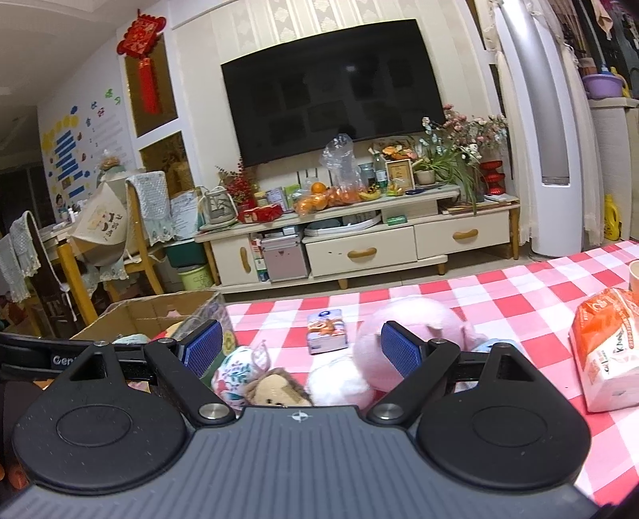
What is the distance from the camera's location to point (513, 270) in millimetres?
417

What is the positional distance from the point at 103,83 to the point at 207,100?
102.0cm

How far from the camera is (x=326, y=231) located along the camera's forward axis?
138.9 cm

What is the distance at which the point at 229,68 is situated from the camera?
141.6 centimetres

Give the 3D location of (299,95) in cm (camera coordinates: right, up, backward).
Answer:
(-0.7, 82.4, -141.4)

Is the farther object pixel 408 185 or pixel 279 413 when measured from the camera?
pixel 408 185

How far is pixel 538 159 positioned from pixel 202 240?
1735 millimetres

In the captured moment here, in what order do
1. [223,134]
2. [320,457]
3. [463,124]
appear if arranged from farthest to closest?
[223,134] → [463,124] → [320,457]

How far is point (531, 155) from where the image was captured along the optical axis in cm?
102.5

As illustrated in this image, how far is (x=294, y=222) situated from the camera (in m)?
1.374

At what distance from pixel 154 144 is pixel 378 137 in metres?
1.375

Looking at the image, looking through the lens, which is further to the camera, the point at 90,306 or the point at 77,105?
the point at 77,105

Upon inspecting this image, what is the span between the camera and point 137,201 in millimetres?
1369

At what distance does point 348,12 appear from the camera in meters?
1.250

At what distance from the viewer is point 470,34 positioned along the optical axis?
1131 mm

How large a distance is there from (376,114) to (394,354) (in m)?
1.514

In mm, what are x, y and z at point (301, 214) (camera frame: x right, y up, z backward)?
(1, 176, -1346)

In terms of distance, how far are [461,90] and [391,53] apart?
0.433m

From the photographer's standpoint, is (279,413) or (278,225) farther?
(278,225)

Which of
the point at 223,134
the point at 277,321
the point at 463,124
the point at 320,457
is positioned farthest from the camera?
the point at 223,134

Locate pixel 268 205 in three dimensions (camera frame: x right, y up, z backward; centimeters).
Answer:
(-16.9, 24.8, -152.3)

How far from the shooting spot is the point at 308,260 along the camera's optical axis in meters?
1.453

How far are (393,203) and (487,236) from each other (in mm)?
501
